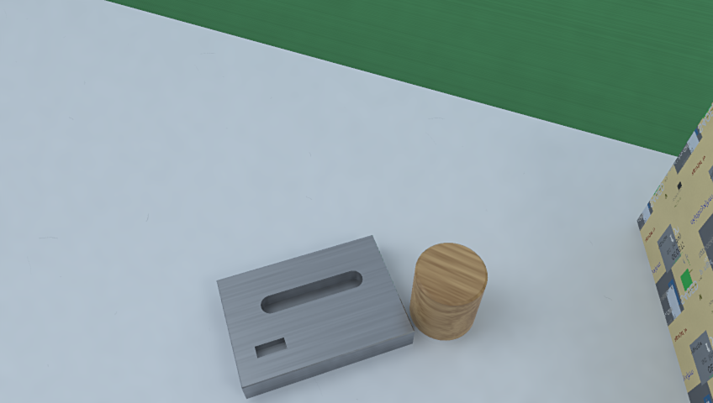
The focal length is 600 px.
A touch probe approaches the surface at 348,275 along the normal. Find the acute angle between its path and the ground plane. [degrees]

3 degrees

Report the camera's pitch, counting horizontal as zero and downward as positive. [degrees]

53 degrees

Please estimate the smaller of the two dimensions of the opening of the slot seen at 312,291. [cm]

1.1 centimetres

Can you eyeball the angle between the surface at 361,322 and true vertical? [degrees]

90 degrees

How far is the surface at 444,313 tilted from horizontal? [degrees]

90 degrees

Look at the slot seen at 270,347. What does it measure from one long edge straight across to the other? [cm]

0.6 centimetres

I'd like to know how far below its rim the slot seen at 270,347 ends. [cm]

0.6 centimetres

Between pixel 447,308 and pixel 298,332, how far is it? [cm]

7.7 centimetres

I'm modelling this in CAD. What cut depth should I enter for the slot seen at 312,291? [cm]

0.9 centimetres

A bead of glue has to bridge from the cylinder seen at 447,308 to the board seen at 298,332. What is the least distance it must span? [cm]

0.5 centimetres

